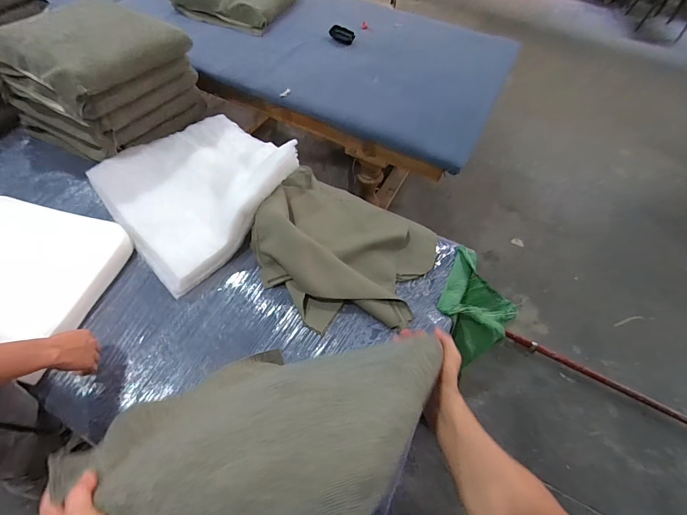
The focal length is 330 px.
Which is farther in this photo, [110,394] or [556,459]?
[556,459]

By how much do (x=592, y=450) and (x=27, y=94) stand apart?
7.526 ft

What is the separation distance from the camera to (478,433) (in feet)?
1.586

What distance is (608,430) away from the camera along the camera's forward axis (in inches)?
51.67

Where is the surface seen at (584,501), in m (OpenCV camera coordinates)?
(0.867, 0.879, 1.204)

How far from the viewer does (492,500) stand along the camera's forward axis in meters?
0.413

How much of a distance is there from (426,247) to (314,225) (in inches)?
13.65

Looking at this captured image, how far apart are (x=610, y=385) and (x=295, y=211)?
144.6cm

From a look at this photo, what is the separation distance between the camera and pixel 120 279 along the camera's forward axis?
2.915ft

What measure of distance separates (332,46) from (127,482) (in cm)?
158.1

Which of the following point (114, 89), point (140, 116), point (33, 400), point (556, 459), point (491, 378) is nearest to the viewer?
point (33, 400)

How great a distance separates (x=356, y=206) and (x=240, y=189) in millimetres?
350

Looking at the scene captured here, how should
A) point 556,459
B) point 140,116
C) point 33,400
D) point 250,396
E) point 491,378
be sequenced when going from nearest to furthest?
point 250,396, point 33,400, point 140,116, point 556,459, point 491,378

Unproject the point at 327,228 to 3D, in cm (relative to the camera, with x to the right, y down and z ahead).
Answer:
(-4.9, -8.8, 102.2)

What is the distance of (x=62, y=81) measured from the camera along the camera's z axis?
2.736ft

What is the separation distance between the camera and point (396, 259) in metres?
0.951

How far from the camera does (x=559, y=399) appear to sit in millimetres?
1389

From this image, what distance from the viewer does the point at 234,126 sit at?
1.216 metres

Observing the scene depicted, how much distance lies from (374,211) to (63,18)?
1.098m

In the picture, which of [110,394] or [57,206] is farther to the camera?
[57,206]

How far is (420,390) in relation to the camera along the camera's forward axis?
16.06 inches

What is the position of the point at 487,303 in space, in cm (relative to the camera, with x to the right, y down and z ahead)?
(42.8, 13.6, 99.8)

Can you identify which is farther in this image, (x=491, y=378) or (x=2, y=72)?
(x=491, y=378)
